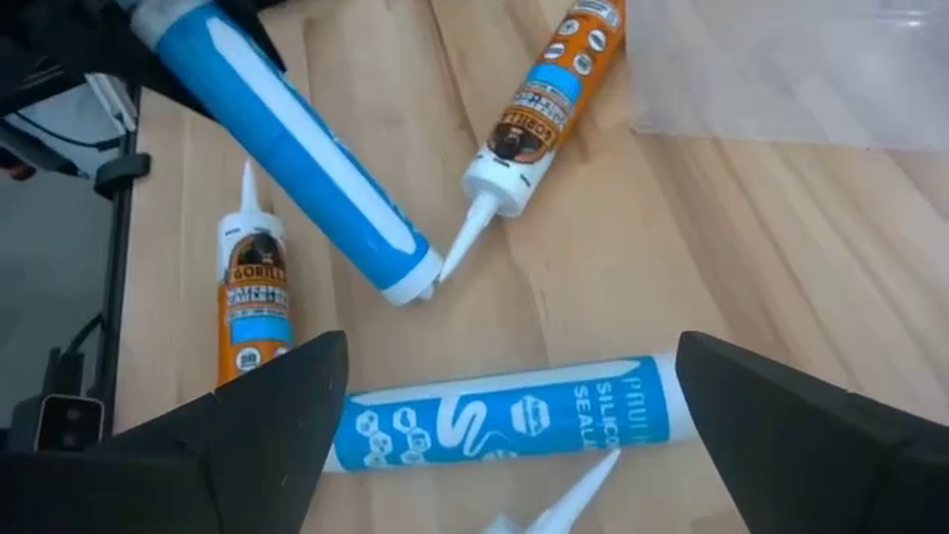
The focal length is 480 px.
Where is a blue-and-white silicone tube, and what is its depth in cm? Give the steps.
Position in the image: (503, 416)
Endpoints: (502, 376), (511, 455)
Size in the image = √((511 - 502)² + (455 - 376)²) = 80 px
True size ≈ 4.3 cm
Depth = focal length · true size / size in the image = 480 · 4.3 / 80 = 25.8 cm
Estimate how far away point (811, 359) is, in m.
0.278
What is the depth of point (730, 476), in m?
0.087
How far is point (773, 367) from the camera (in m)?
0.086
